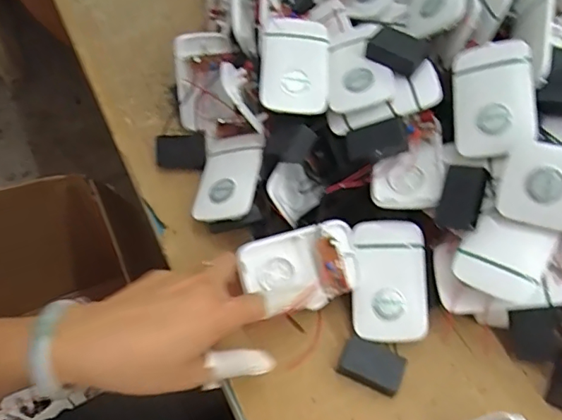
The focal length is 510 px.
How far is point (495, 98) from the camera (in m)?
0.402
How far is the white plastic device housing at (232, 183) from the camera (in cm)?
47.4
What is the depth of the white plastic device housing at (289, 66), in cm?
45.8
